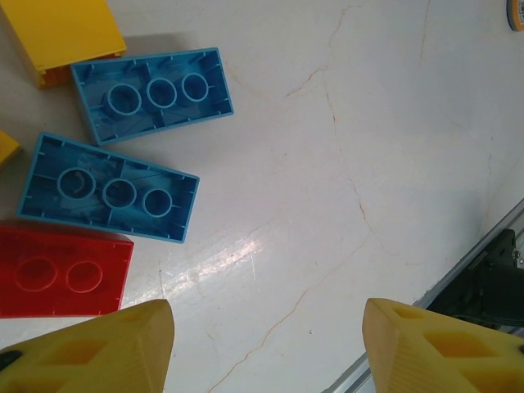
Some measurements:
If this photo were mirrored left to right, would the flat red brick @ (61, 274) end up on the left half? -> no
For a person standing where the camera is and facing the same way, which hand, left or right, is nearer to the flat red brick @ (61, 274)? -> left
